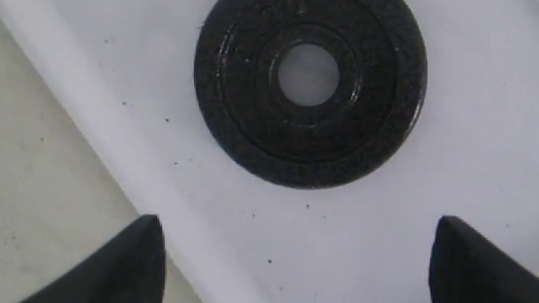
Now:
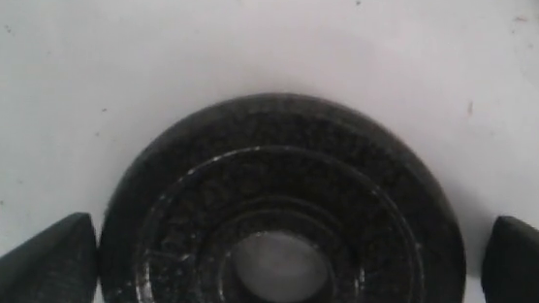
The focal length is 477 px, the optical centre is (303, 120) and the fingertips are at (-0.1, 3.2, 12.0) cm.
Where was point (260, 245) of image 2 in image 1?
[294, 65]
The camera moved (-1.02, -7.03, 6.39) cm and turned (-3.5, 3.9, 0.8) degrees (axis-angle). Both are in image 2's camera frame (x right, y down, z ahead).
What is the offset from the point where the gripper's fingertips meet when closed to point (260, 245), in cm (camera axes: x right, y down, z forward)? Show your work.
In image 1: (294, 65)
Lens distortion: small
With the camera's turn undone = (294, 65) rotated by (3.5, -3.9, -0.8) degrees = (260, 35)
Parallax in y = 35 - 245 = -210 px
Pixels from centre = 35 - 120 = -85 px
Depth = (focal length × move down - pixels from centre × move ahead) / parallax = (477 × (-7.03) - (-85) × 6.39) / (-210) = (-3353.31 - (-543.15)) / (-210) = -2810.16 / (-210) = 13.4 cm
Right of the camera = (x - centre x) × depth / focal length = (260 - 303) × 13.4 / 477 = -1.2 cm
Down from the camera = (y - centre y) × depth / focal length = (245 - 120) × 13.4 / 477 = 3.5 cm
Offset = (right, down, depth) - fingertips = (-1.2, 3.5, 13.4) - (-0.1, 3.2, 12.0) = (-1.1, 0.3, 1.4) cm
If I closed now, would that point be between the fingertips? maybe
